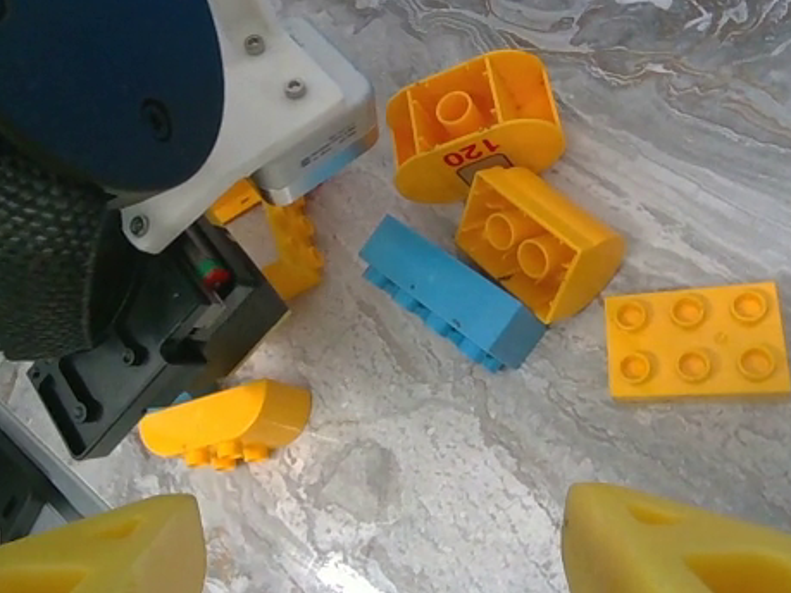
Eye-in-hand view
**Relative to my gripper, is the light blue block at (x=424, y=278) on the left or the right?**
Right

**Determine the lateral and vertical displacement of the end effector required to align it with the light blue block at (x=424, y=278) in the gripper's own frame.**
Right by 1.6 cm / down by 3.0 cm

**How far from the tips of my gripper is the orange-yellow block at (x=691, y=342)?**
13.7 cm

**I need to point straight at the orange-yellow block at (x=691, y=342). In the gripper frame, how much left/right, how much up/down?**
Right by 9.1 cm / down by 3.1 cm

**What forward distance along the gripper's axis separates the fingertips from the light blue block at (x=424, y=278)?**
13.6 cm

